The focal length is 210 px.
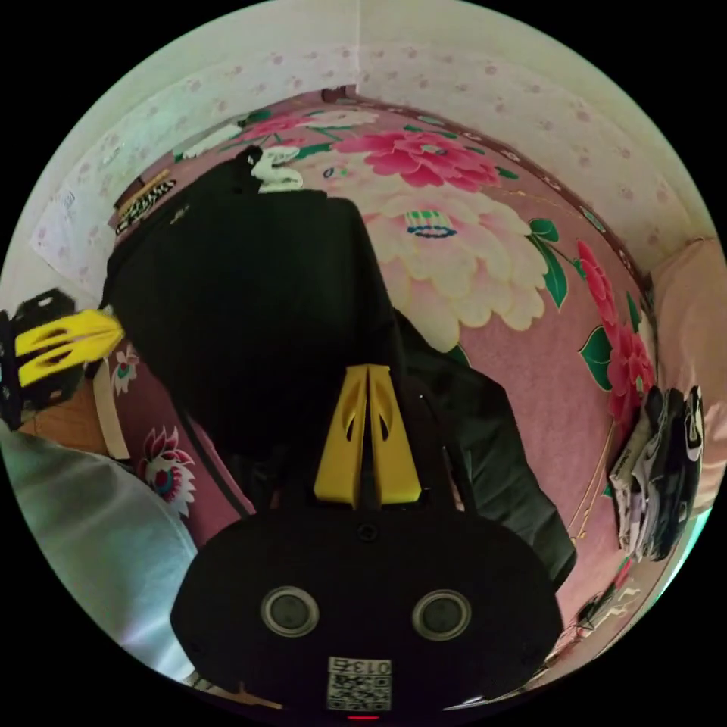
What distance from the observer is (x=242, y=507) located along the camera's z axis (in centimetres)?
26.9

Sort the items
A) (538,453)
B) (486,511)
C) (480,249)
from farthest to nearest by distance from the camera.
1. (480,249)
2. (538,453)
3. (486,511)

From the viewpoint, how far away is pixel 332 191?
0.456 m

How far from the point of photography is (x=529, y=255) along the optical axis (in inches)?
16.59

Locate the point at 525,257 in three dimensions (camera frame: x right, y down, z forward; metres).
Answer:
(0.428, -0.298, 0.417)

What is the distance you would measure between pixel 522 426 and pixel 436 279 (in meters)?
0.320

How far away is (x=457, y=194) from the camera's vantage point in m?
0.476

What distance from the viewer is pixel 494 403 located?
235 millimetres

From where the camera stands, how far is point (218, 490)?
0.898ft

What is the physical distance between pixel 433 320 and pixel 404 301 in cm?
6.1

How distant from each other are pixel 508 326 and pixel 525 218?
1.644 ft

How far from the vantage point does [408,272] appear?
0.383 metres

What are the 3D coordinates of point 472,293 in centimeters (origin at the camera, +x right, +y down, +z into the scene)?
(21.7, -15.4, 37.6)

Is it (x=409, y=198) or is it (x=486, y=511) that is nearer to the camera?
(x=486, y=511)

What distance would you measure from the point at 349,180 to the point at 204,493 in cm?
82.5

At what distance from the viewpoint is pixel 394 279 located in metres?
0.377

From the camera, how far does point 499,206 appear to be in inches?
18.83

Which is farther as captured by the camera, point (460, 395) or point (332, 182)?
point (332, 182)

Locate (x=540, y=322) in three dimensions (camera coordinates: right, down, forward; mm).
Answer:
(391, -106, 369)

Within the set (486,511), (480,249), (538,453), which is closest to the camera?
(486,511)

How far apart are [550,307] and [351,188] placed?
604mm

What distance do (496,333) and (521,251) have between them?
306 millimetres

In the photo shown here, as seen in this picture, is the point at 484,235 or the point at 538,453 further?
the point at 484,235
